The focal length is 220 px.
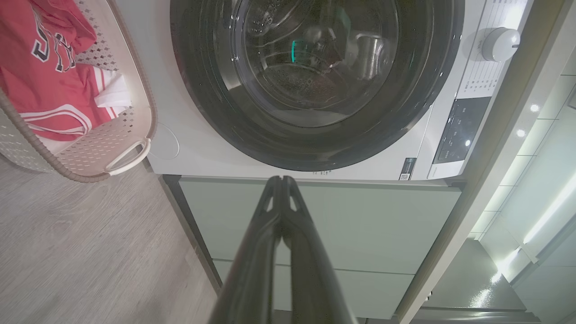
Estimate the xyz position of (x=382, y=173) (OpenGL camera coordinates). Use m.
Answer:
(0.243, -0.008, -0.565)

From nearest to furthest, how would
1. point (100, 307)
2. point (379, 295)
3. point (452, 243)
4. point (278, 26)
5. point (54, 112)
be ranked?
1. point (54, 112)
2. point (278, 26)
3. point (100, 307)
4. point (452, 243)
5. point (379, 295)

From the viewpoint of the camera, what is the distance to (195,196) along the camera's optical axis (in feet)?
2.341

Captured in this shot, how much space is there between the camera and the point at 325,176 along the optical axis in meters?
0.587

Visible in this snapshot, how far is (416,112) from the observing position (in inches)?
16.41

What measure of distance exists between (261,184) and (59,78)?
0.466m

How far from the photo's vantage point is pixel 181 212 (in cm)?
85.9

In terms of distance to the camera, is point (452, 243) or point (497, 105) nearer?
point (497, 105)

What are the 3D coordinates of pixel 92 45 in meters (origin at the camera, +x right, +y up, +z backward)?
(-0.380, 0.244, -0.408)

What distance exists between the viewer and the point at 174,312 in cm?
80.9

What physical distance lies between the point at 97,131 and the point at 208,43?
30.7cm

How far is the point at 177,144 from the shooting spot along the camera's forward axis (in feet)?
1.929

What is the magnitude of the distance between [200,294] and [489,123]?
122.9 centimetres

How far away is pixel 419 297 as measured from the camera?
2.704 feet

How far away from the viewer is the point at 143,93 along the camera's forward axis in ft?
1.516

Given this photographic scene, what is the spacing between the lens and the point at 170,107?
0.526 m

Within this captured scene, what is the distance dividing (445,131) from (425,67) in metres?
0.186

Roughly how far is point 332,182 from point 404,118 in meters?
0.256

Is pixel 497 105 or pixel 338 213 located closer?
pixel 497 105

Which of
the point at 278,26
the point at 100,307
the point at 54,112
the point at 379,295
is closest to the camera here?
the point at 54,112

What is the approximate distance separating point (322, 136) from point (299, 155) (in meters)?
0.069

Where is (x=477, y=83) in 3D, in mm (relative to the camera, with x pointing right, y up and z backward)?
(382, 177, -430)

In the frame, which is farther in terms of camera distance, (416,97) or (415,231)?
(415,231)
